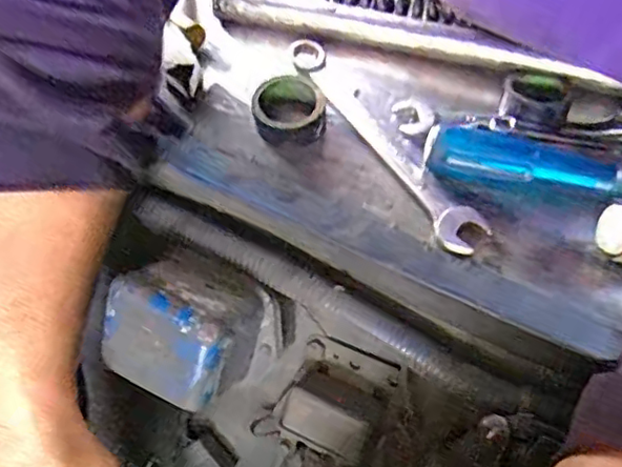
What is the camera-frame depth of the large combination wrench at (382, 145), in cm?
35.6
